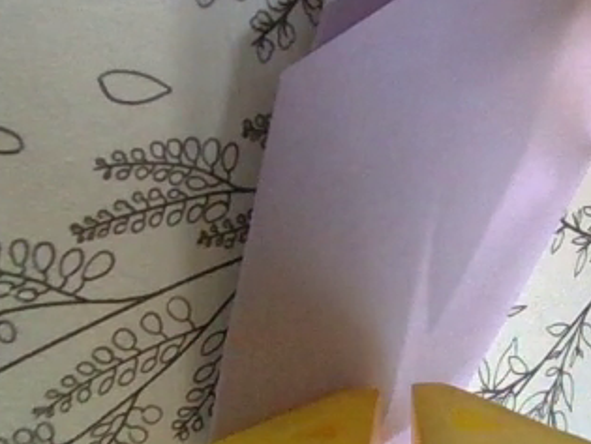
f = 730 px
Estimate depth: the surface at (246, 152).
About 8.2 cm.
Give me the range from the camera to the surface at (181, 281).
Approximately 8.2 cm.
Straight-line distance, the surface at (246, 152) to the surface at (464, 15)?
Around 3.2 cm.
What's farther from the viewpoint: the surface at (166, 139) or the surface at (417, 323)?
The surface at (417, 323), I'd say.
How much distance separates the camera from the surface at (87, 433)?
The surface at (87, 433) sits about 8.1 cm away.
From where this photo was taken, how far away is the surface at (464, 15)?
That's 8.8 cm.
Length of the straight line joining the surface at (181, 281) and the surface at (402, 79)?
roughly 3.5 cm
